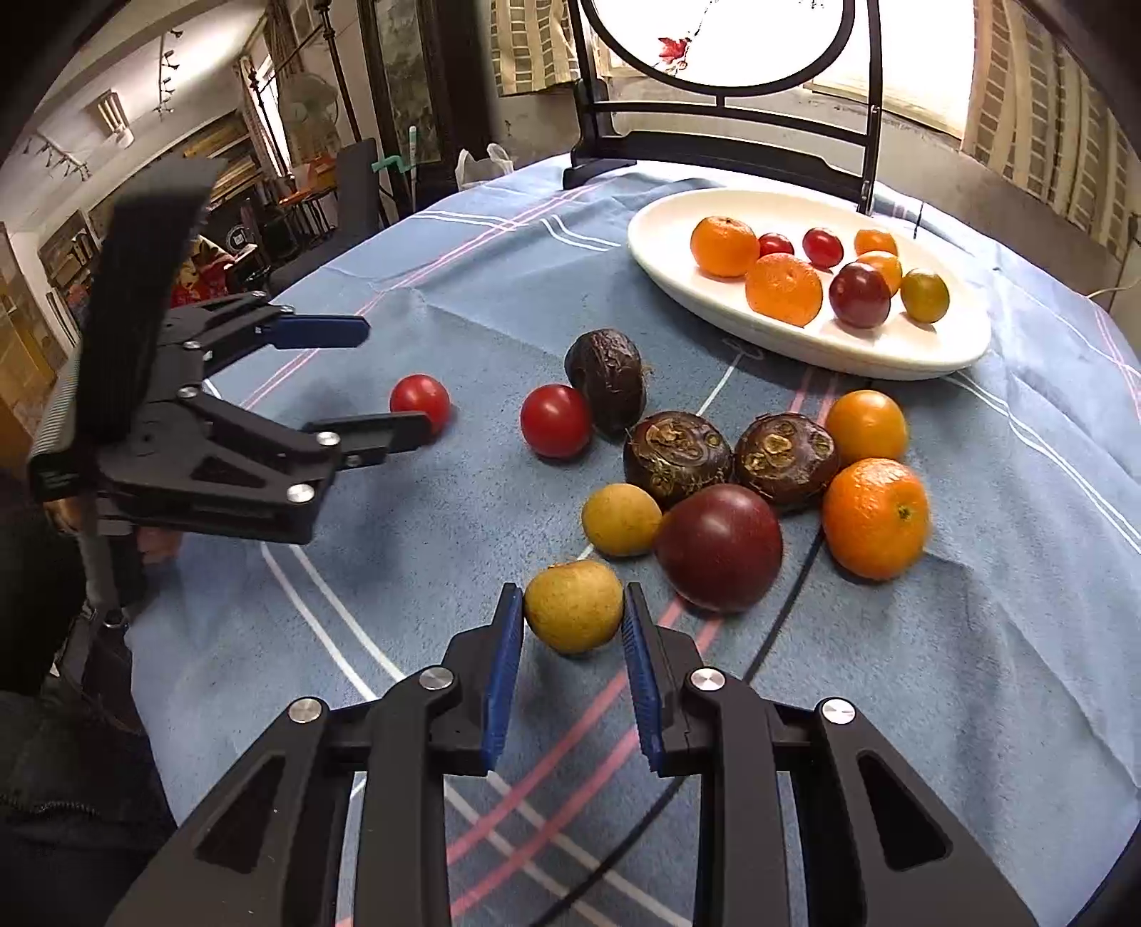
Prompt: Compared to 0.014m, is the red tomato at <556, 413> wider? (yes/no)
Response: yes

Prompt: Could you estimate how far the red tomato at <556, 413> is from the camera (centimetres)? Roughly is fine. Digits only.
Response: 17

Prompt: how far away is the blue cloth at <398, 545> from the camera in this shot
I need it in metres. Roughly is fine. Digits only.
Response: 0.17

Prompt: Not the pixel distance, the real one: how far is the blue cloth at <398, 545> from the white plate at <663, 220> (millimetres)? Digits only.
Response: 283

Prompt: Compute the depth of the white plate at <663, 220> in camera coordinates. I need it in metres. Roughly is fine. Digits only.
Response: 0.28

